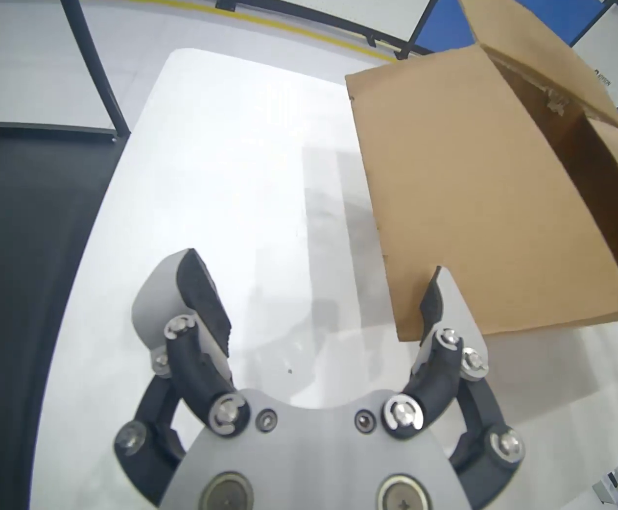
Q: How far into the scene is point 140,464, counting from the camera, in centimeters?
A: It's roughly 5.7 cm from the lens.
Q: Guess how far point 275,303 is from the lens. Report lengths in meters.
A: Its depth is about 0.212 m.
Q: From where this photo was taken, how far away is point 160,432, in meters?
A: It's about 0.068 m away.
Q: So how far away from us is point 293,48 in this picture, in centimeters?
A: 162.8 cm.
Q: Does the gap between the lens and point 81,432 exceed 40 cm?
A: No
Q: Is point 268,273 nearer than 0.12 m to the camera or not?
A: No
